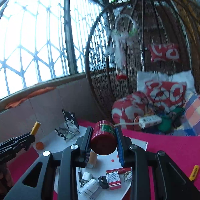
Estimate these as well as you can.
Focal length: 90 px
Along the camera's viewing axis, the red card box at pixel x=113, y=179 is 18.9 cm out.
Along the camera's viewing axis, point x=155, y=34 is 62.5 cm out.
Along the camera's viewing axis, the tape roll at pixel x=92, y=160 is 26.4 cm out.
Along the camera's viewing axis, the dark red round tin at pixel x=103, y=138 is 8.8 cm out.
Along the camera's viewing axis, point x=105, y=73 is 69.1 cm out.
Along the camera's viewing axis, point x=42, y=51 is 61.3 cm out.
